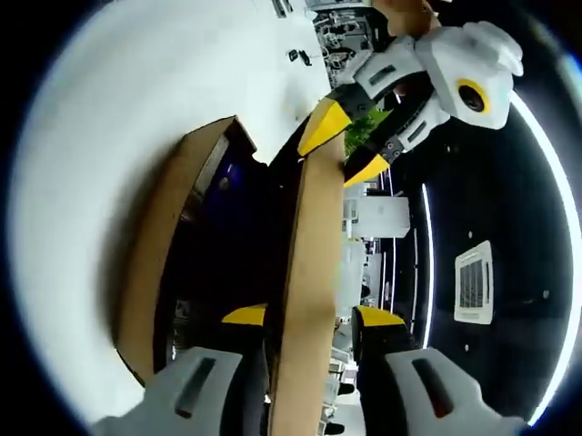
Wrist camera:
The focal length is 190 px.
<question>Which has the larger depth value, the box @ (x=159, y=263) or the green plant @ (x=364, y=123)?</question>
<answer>green plant</answer>
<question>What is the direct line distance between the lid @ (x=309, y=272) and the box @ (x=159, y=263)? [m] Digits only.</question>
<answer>0.128</answer>
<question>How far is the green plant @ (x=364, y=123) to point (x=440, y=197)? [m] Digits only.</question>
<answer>3.443</answer>
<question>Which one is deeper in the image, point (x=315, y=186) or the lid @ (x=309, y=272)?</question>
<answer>point (x=315, y=186)</answer>
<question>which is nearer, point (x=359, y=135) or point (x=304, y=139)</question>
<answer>point (x=304, y=139)</answer>
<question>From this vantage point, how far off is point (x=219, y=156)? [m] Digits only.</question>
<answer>0.201</answer>
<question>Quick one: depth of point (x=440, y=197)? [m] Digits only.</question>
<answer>3.013</answer>
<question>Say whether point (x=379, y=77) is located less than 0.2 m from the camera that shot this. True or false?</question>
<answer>true</answer>
